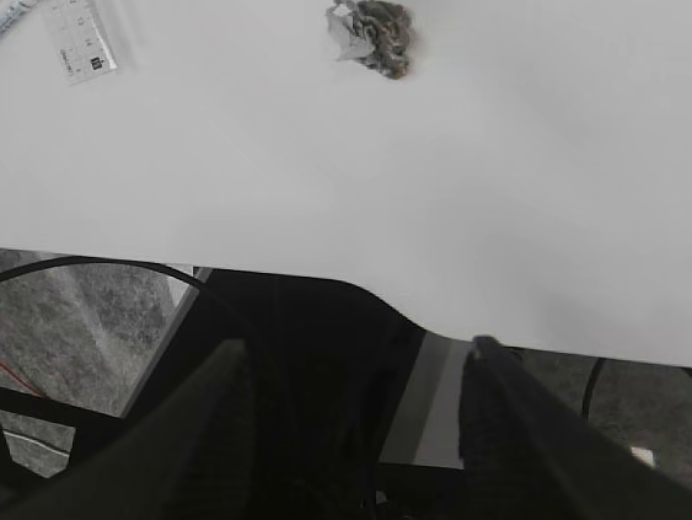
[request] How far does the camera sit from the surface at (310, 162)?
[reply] About 285 millimeters
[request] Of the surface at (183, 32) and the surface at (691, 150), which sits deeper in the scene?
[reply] The surface at (183, 32)
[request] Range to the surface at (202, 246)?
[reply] About 316 millimeters
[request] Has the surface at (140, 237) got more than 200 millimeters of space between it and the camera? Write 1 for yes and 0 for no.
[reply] 1
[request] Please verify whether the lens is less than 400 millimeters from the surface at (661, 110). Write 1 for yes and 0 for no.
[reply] 1
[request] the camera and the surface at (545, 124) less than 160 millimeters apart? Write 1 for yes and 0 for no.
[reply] 0
